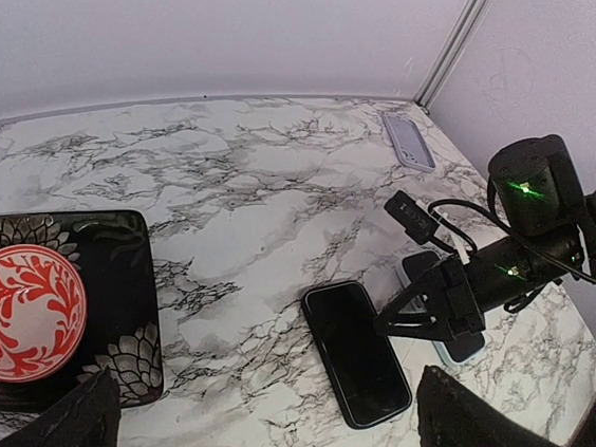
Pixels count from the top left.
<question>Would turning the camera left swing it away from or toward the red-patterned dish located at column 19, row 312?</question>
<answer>toward</answer>
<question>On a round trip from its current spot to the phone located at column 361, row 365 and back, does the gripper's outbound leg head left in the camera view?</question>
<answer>no</answer>
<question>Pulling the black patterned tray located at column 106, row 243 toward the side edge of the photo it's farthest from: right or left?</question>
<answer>right</answer>
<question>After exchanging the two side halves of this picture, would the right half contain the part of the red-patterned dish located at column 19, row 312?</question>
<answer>yes</answer>
